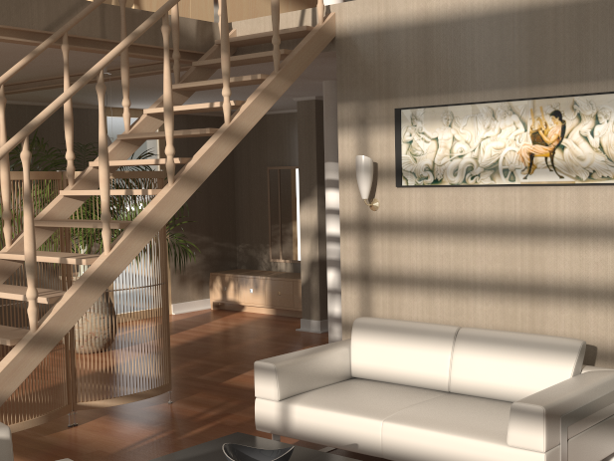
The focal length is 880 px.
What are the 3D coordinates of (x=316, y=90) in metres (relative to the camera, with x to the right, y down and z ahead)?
(0.10, -1.31, 8.30)

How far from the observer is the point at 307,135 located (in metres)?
9.04

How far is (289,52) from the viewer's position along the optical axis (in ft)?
18.2

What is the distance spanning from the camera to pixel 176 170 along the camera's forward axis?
10655 millimetres

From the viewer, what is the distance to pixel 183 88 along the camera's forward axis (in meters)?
5.88

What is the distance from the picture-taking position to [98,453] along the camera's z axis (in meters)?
5.22

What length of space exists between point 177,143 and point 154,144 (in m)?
0.33

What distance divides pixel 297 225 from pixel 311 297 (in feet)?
5.60

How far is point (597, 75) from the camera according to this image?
4.59 metres

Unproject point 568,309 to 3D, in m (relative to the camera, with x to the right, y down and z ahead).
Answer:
(1.44, 0.43, 4.77)

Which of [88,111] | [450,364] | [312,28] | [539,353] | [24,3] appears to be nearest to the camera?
[539,353]

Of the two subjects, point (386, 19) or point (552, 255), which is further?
point (386, 19)

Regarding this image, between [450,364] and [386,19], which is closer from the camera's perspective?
[450,364]

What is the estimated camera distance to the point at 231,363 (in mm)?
7638

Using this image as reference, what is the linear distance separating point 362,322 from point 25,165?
82.4 inches

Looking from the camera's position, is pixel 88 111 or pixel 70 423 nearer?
pixel 70 423

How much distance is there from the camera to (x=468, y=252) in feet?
17.0

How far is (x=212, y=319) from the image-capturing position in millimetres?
10183

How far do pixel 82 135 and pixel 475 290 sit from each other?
5824mm

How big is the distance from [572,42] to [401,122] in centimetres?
120

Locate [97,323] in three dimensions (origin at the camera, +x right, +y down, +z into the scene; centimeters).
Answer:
(-190, 84, 819)

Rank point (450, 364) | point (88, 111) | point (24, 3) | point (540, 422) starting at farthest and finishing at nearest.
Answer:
point (88, 111)
point (24, 3)
point (450, 364)
point (540, 422)

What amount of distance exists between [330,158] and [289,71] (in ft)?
6.98
